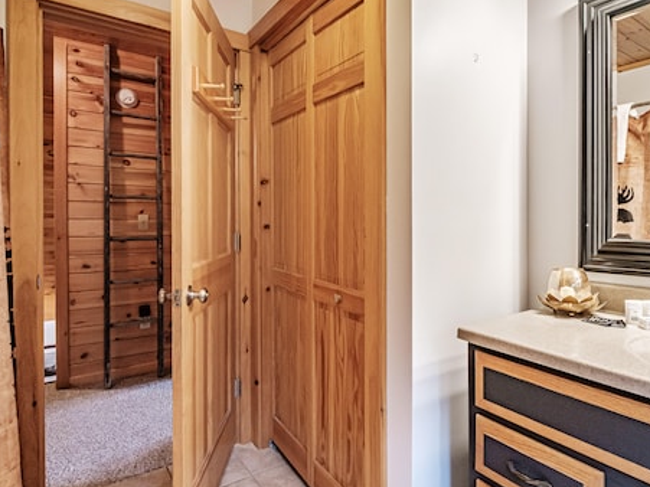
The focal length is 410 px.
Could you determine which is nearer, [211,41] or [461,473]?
[461,473]

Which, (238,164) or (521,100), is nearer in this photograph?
(521,100)

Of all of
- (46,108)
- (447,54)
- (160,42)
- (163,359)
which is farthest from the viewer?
(46,108)

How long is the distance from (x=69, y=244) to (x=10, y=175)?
152 cm

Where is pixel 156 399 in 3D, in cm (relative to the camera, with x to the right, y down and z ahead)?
(-110, 102, 289)

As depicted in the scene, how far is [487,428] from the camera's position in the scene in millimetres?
1048

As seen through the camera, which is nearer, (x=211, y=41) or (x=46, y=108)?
(x=211, y=41)

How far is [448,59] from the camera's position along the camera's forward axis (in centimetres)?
126

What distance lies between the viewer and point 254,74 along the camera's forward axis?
214cm

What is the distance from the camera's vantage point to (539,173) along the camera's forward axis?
147cm

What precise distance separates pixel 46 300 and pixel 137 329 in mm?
2072

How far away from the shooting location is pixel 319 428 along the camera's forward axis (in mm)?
1782

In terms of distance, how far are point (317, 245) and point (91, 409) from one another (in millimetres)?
2033

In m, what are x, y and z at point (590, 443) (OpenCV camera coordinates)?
(0.54, 0.41, 0.83)

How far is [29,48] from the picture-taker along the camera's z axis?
5.57 feet

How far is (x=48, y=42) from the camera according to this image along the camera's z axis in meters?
3.07

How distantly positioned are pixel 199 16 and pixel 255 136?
65 cm

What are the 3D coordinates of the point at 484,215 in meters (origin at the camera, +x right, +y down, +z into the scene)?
(0.56, -0.10, 1.40)

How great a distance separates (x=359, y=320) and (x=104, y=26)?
5.67ft

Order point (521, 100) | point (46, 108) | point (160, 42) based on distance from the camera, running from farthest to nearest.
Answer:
point (46, 108) → point (160, 42) → point (521, 100)

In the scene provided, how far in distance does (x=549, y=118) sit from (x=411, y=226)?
722 mm

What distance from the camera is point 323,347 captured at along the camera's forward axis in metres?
1.72

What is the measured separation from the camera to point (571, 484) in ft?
2.82
